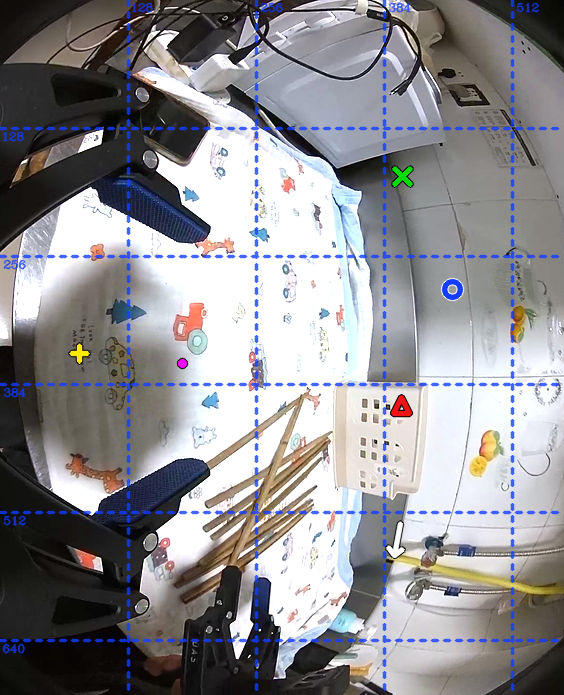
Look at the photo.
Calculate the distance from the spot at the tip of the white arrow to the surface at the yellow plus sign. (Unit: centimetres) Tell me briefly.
About 70.4 cm apart.
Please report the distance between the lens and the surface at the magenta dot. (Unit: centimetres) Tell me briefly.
21.1 cm, roughly.
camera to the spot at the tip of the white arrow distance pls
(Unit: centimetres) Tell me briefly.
Depth: 45.6 cm.
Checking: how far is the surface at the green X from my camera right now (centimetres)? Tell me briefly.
42.9 cm from the camera.
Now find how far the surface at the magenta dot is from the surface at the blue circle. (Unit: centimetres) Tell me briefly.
approx 45.1 cm
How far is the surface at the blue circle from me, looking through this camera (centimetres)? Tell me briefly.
About 40.5 cm.
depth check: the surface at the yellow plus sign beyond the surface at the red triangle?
no
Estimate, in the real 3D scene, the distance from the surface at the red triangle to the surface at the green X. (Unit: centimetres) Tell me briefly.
Approximately 45.5 cm.
